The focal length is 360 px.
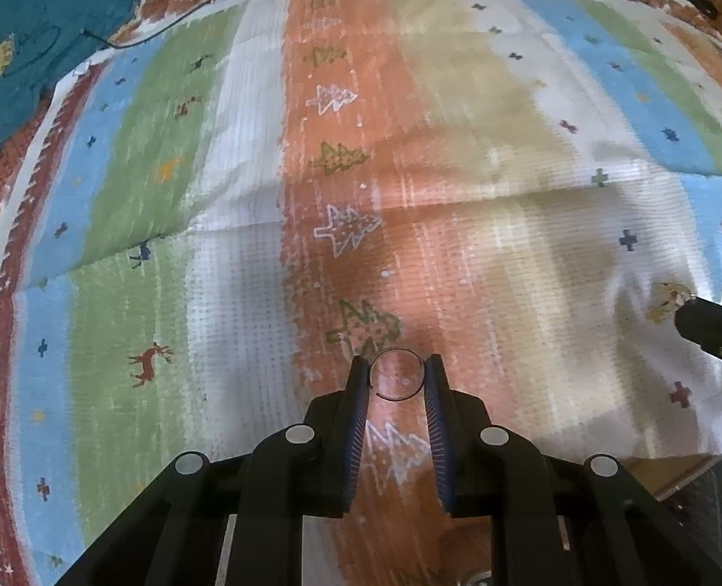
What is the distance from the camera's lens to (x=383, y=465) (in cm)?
16.8

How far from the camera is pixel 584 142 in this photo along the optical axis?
0.767 feet

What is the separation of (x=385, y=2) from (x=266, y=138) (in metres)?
0.260

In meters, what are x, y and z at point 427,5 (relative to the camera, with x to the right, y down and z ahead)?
(0.071, -0.345, 0.328)

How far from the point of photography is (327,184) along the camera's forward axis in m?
0.236

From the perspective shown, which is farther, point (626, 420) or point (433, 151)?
point (433, 151)

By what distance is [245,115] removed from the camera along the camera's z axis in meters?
0.270

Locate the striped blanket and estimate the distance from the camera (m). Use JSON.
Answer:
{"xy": [212, 245], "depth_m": 0.222}

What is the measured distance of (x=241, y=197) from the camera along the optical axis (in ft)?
0.774

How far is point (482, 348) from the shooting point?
0.625 feet

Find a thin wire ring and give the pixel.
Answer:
(396,376)

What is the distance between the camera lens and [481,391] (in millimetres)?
182

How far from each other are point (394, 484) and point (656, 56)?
0.600 meters

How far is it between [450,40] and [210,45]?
0.903 ft

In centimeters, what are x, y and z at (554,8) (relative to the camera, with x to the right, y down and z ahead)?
(25.9, -39.8, 33.4)

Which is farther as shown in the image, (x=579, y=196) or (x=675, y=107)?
(x=675, y=107)

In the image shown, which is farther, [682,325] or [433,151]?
[433,151]

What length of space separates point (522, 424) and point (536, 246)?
11.0cm

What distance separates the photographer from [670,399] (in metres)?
0.159
